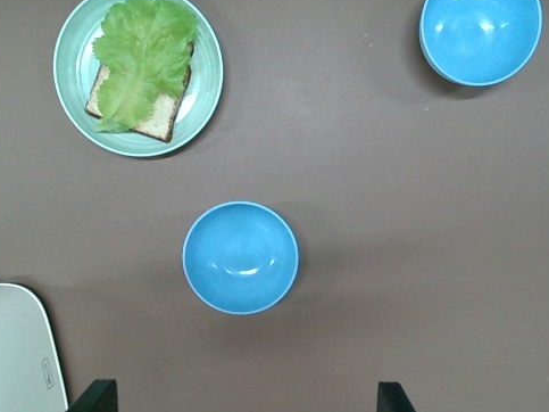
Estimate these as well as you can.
Give me the depth of the spot at pixel (x=201, y=39). In mm, please. About 535 millimetres
Please report the distance between the lens and the spot at pixel (x=446, y=18). In mm, please. About 530 millimetres
Give me the depth of the spot at pixel (x=298, y=95). In mm, please. About 549 millimetres
How far are the spot at pixel (x=298, y=95) and the spot at pixel (x=201, y=39) from each other? In mm, please. About 133 millimetres
What distance separates the spot at pixel (x=49, y=126) from the camera? In mm, please. About 554 millimetres
What's the depth of the spot at pixel (x=533, y=408) in this frame? In mm, please. About 576 millimetres
